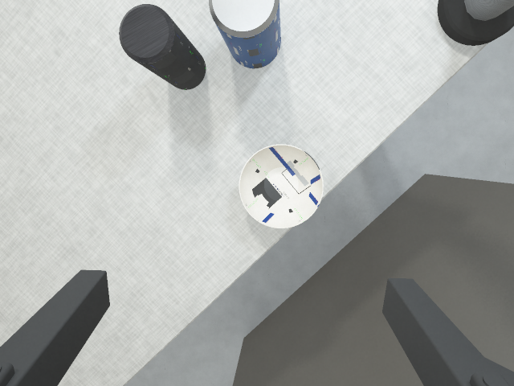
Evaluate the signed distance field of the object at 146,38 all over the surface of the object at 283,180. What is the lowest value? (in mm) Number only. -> 116
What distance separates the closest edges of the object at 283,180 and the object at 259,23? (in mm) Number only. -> 100
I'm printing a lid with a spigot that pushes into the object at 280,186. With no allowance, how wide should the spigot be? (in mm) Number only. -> 99
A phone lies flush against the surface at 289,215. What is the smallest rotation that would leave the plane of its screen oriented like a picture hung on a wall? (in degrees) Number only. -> 39
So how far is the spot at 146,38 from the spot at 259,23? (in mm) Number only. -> 105
